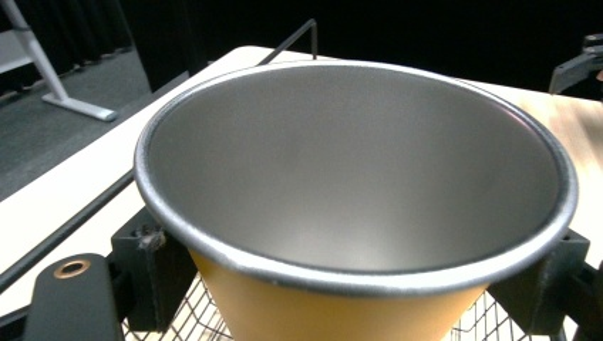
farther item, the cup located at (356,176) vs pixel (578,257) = the cup located at (356,176)
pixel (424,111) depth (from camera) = 0.08 metres
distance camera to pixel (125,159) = 0.30 metres
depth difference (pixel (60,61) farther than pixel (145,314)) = 1.81 metres
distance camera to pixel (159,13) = 1.26 metres
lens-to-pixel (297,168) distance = 0.10 metres
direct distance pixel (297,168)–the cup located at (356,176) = 0.02 metres
